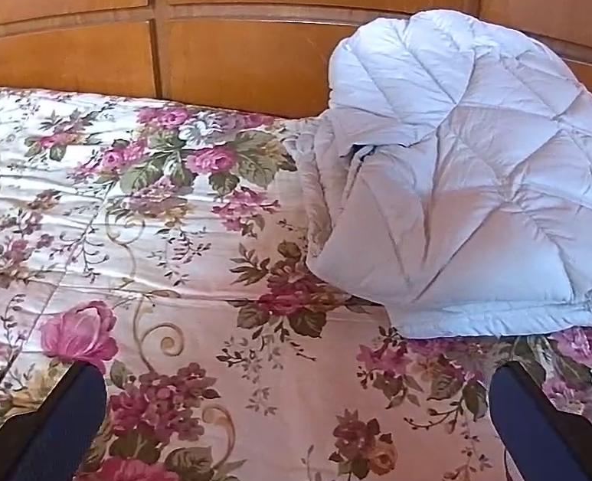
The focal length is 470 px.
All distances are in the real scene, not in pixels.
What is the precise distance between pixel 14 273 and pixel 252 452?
0.827 feet

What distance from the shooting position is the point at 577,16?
1.456ft

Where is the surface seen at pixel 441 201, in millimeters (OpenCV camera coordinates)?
(89, -24, 282)

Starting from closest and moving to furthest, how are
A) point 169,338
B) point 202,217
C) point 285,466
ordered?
point 285,466
point 169,338
point 202,217

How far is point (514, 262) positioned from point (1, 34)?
732 mm

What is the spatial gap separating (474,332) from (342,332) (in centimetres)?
8.6

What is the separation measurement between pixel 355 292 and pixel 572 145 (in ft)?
0.651

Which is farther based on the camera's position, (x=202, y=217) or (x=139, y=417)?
(x=202, y=217)

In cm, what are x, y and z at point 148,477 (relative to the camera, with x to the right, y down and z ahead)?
(-7.7, 12.4, 21.7)

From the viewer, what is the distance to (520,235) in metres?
0.262

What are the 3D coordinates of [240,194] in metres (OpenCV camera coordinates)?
(-0.052, -0.043, 0.441)

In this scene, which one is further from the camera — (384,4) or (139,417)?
(384,4)

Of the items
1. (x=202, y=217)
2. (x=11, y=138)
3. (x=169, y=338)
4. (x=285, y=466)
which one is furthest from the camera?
(x=11, y=138)

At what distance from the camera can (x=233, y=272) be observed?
0.354 meters

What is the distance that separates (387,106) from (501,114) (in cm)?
8.7

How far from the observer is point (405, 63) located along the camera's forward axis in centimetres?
34.9

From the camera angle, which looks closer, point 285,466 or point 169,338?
point 285,466

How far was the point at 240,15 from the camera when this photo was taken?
0.527m

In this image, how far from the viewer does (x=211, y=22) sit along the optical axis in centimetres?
53.6

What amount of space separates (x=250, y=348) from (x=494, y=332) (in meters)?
0.157

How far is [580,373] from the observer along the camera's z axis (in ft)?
0.889

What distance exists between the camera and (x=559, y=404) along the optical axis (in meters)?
0.253

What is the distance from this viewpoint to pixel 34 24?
0.556 m
